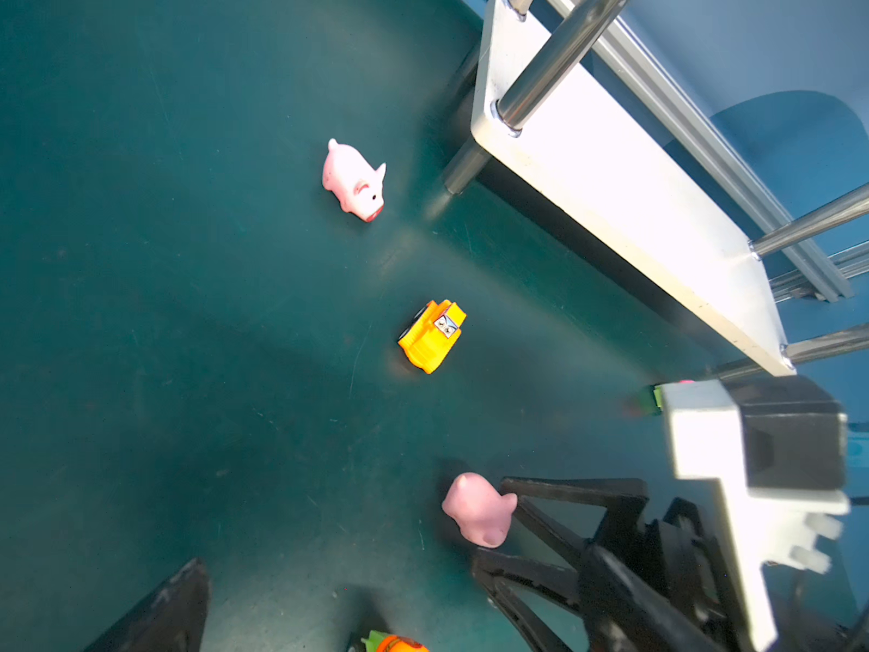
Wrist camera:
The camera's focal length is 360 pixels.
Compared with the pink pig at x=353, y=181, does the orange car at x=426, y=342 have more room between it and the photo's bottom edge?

No.

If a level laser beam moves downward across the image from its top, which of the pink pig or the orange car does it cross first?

The pink pig.

